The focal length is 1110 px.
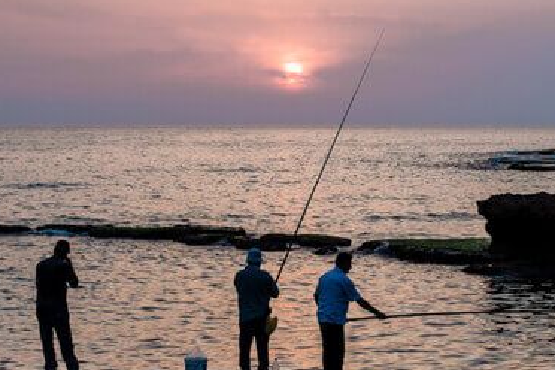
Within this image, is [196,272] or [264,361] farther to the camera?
[196,272]

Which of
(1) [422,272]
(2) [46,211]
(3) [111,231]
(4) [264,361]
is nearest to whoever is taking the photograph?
(4) [264,361]

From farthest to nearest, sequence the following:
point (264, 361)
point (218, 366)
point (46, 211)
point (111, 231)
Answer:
point (46, 211) → point (111, 231) → point (218, 366) → point (264, 361)

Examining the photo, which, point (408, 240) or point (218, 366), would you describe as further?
point (408, 240)

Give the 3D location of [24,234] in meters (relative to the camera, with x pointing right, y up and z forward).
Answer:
(-10.75, -2.16, 48.08)

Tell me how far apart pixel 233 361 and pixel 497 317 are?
8005 millimetres

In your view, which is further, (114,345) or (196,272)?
(196,272)

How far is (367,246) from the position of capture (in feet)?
137

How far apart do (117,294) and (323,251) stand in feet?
43.0

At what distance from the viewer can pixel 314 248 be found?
140 ft

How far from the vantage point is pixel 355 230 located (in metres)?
53.5

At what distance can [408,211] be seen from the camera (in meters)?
66.3

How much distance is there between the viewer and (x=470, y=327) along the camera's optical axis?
24.2 metres

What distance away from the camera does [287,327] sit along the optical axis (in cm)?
2483

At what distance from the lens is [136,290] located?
3098cm

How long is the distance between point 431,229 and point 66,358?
137ft

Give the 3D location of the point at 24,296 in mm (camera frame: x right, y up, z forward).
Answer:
(-6711, -2972, 29899)

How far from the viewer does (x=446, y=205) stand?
2764 inches

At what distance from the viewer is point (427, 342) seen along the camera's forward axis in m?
22.3

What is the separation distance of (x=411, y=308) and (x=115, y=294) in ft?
26.3

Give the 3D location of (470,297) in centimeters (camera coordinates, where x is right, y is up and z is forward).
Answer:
(527, -307, 2983)

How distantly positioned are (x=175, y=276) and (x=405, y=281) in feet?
23.0

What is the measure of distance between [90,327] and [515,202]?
56.0 feet
